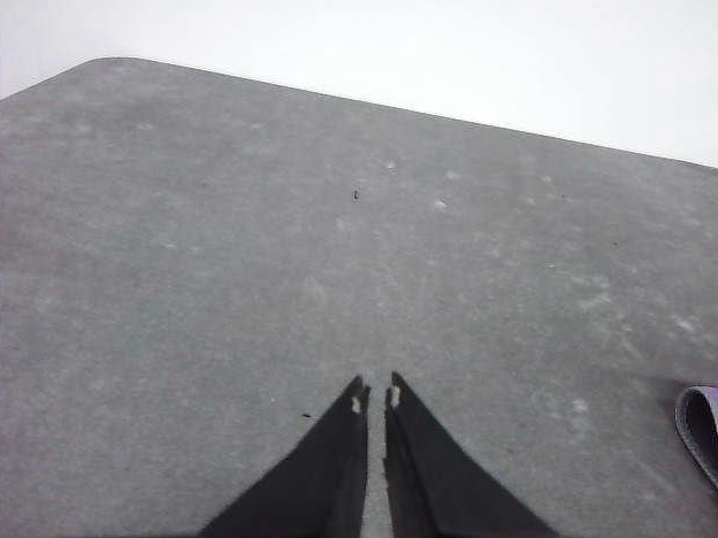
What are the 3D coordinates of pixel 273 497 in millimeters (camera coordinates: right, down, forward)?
(-12, 33, 76)

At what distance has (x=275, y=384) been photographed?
26.7 centimetres

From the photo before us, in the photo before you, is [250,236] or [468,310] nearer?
[468,310]

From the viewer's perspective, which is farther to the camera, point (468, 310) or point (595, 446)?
point (468, 310)

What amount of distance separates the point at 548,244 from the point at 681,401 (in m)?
0.187

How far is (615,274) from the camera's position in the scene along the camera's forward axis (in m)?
0.420

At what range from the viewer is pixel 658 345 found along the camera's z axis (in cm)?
34.9

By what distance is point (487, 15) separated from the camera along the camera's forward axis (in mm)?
627

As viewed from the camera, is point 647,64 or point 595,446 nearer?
point 595,446

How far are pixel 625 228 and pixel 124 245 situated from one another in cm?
43.8

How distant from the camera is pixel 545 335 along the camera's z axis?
1.109 ft

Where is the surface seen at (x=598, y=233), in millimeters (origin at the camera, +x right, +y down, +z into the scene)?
(223, -33, 480)

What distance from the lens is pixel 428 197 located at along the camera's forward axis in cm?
48.5

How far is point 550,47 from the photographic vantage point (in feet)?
2.109

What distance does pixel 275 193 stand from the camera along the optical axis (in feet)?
1.440

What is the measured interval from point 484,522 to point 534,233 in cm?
41.7

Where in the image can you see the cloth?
(709, 427)

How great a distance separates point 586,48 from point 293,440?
61.6 centimetres
